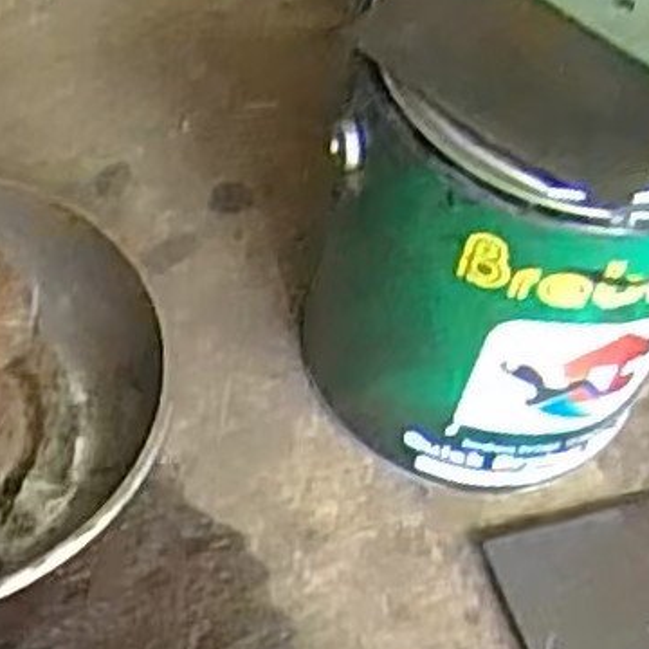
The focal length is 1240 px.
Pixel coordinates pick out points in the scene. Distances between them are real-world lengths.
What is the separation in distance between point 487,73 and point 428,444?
0.186 m

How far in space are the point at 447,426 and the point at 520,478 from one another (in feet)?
0.218

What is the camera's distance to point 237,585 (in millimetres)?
557

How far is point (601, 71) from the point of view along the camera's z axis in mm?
464

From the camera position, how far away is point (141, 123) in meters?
0.709

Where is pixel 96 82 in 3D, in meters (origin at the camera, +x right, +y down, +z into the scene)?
(-0.136, -0.144, 0.730)

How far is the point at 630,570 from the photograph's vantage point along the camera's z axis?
578 millimetres

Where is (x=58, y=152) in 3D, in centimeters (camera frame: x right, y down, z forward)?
(-15.1, -9.8, 69.3)

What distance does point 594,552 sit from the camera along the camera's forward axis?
58.2 cm

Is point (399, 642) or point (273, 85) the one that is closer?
point (399, 642)

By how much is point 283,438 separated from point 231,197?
150mm

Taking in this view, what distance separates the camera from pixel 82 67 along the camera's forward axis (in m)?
0.737

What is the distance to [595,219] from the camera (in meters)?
0.421

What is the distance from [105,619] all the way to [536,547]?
200 millimetres

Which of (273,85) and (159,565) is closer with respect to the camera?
(159,565)

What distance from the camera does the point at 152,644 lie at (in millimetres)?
536

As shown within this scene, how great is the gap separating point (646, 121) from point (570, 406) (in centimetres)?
13.2

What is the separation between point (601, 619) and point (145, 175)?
0.334 meters

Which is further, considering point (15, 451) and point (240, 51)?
point (240, 51)

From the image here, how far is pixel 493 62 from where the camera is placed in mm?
451

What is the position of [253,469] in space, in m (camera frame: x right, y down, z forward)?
(-0.034, 0.070, 0.593)
